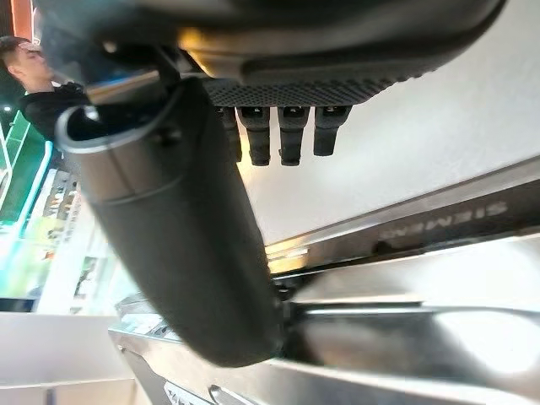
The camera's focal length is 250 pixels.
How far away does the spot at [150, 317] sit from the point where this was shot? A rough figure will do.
0.25 m

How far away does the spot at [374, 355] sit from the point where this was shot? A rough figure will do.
0.10 m

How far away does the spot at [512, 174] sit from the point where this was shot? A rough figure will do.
0.11 m

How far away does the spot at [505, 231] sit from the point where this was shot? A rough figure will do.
0.09 m

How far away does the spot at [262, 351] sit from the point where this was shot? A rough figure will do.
0.09 m

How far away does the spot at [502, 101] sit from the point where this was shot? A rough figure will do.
0.13 m

